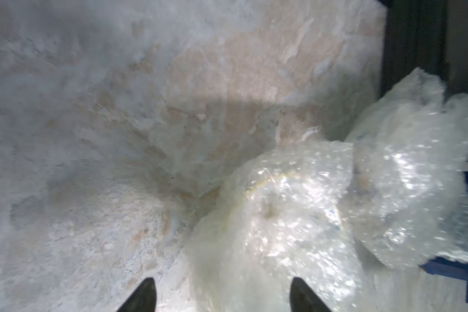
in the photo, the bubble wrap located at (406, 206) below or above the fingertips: above
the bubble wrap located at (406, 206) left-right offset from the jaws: right: 15.9 cm
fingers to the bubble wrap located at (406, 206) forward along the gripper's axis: 7.4 cm
